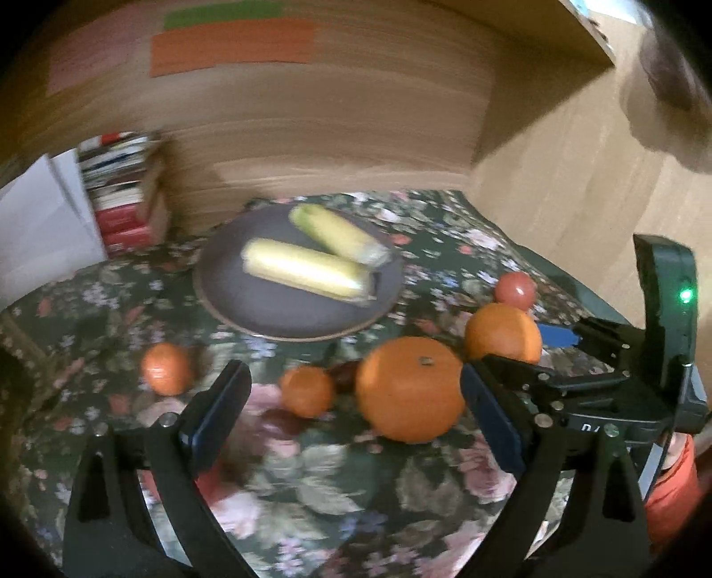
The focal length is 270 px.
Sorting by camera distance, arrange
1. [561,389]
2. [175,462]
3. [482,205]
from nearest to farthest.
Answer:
1. [175,462]
2. [561,389]
3. [482,205]

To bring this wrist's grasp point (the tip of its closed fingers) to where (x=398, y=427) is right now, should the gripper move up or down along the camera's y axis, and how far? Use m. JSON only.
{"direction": "down", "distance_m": 0.039}

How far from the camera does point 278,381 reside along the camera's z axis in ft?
0.586

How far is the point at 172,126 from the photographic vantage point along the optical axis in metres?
0.237

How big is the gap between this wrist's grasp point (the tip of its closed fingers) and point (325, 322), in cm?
8.4

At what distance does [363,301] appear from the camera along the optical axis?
22.9cm

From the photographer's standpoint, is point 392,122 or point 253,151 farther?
point 392,122

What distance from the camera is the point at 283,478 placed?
126mm

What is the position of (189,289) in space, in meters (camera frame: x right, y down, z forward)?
(-0.153, 0.002, 0.220)

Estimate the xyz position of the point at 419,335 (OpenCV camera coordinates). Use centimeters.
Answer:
(5.4, 4.0, 22.3)

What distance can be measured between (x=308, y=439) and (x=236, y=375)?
0.279 feet

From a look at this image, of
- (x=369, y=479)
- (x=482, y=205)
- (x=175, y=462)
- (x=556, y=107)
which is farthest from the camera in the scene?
(x=482, y=205)

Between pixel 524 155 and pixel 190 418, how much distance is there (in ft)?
1.586

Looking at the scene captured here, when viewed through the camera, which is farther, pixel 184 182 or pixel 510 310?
pixel 184 182

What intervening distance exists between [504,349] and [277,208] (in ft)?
0.901

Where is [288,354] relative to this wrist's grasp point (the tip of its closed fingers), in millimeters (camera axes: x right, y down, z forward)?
(-50, 15, 65)

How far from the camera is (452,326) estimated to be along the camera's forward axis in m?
0.238

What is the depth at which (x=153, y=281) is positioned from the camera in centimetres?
20.5

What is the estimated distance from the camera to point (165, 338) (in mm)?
182

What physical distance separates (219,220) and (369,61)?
30.0 cm

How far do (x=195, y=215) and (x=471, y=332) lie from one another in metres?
0.369

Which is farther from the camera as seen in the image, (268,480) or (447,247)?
(447,247)

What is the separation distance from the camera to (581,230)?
0.905 ft

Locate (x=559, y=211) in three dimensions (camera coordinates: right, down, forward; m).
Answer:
(0.295, -0.110, 0.306)

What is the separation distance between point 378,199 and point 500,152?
9.22 inches

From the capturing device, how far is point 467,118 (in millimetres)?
375

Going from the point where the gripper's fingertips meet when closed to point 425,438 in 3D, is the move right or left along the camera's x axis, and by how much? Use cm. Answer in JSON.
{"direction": "right", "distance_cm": 4.0}
